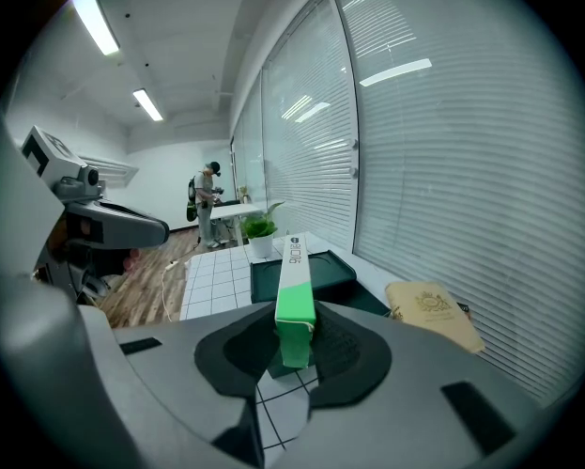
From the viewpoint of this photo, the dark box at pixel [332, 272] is 34.2 cm away.
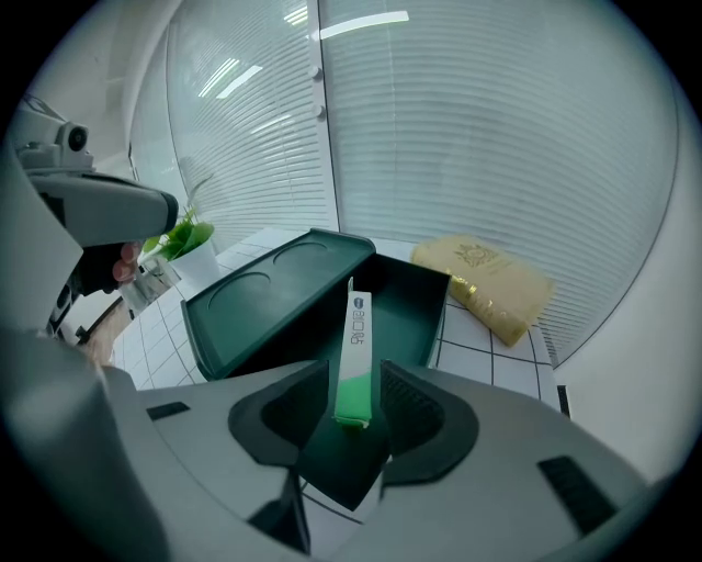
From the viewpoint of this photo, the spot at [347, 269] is 20.1 cm away.
